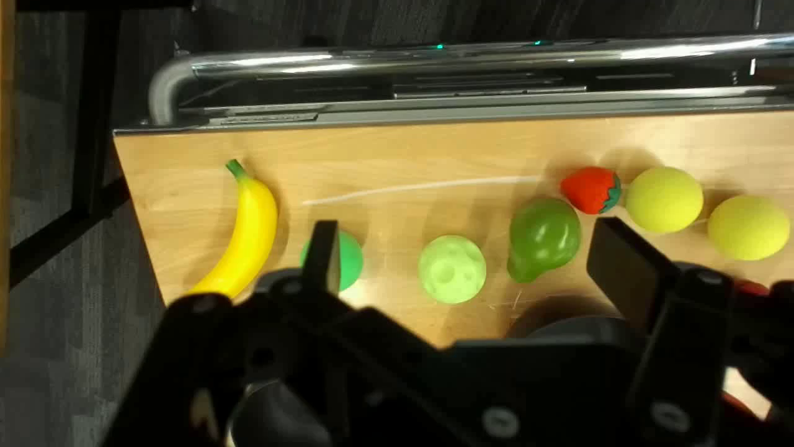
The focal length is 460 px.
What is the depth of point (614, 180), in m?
0.400
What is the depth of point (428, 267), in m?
0.427
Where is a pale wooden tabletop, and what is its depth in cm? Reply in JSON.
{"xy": [397, 156], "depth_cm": 41.2}
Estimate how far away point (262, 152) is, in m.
0.416
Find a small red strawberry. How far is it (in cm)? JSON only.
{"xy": [586, 187], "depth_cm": 40.2}
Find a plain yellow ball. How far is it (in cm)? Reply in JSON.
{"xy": [664, 200], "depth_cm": 38.0}
